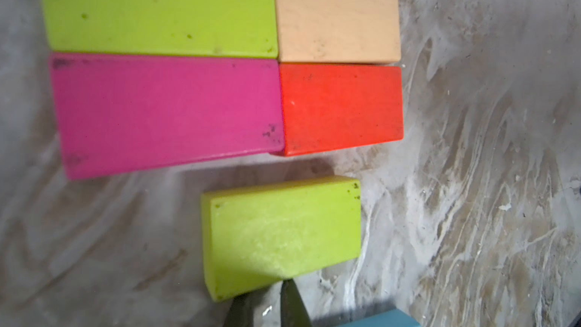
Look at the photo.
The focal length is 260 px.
**Question:** To center the green block at (279,231) on the gripper's axis, what sideways and vertical motion is required in centimeters?
**Answer:** Right 0.4 centimetres and up 2.6 centimetres

